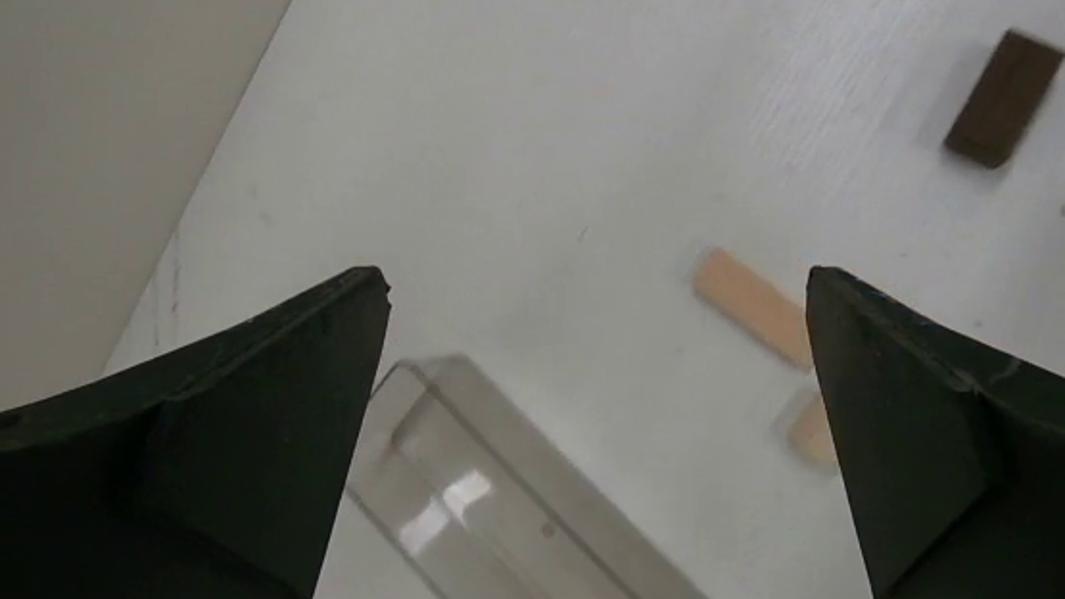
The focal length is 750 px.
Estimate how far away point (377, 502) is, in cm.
46.7
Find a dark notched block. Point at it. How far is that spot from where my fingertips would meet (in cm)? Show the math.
Where the fingertips would meet: at (589, 284), depth ≈ 14.9 cm
Dark notched block: at (987, 133), depth ≈ 36.1 cm
Forward = object depth − fingertip depth = 36.1 − 14.9 = 21.2 cm
Right of the fingertips ≈ 18.4 cm
Down from the fingertips ≈ -5.0 cm
Straight-line distance = √(forward² + right² + down²) = √(21.2² + 18.4² + (-5.0)²) = 28.5 cm
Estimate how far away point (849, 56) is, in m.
0.411
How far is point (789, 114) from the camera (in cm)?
41.7
